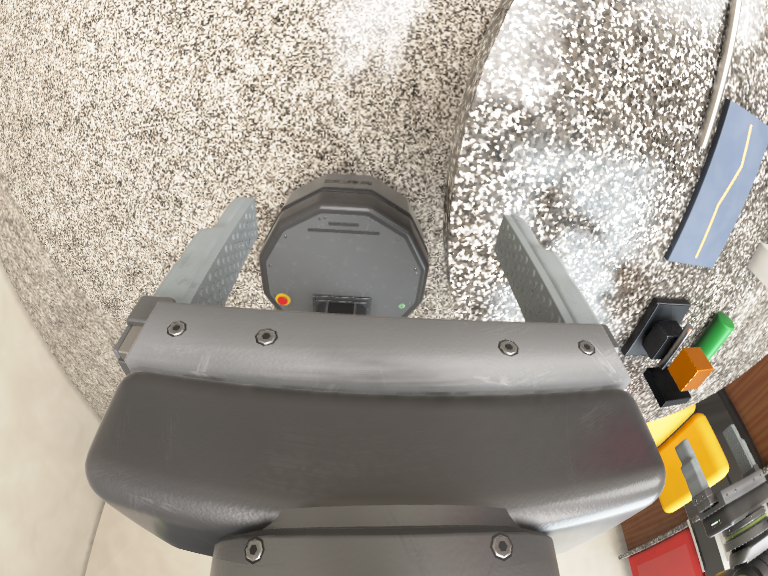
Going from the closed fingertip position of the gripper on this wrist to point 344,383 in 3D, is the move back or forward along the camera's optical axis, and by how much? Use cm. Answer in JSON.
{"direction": "back", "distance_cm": 9.7}

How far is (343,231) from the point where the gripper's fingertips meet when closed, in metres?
0.832

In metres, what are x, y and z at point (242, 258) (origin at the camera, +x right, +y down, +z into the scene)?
(-0.058, -0.012, 0.142)

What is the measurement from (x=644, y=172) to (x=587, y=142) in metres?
0.101

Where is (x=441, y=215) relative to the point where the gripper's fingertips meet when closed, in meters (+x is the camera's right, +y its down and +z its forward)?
(0.200, -0.221, 1.078)

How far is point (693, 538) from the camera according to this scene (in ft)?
4.350

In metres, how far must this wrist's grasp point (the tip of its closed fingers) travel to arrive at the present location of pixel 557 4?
0.318

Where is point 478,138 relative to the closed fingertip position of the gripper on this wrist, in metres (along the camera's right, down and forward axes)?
(0.101, -0.127, 0.192)

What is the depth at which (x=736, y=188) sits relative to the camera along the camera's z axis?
35.2 centimetres

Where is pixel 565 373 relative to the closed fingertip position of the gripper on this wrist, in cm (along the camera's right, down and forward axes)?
(4.0, 4.7, -9.2)

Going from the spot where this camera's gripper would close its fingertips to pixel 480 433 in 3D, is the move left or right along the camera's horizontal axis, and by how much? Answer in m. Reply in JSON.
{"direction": "right", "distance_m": 0.018}

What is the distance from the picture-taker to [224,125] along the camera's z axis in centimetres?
101.4

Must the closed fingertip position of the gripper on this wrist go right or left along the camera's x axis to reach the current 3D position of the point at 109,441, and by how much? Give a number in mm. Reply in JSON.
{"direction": "left", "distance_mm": 44}

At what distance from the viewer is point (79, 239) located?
48.70 inches

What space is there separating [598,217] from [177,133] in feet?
3.972

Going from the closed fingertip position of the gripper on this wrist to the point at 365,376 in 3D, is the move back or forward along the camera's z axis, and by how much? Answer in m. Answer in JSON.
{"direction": "back", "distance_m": 0.095}

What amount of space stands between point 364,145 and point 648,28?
911mm

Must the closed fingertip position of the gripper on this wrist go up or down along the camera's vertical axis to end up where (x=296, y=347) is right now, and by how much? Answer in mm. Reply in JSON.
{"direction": "down", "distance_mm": 41}

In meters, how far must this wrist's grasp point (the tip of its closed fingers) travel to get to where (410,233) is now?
0.844

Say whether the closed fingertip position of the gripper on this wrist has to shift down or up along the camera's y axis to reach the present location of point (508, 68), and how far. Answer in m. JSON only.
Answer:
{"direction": "up", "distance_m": 0.188}
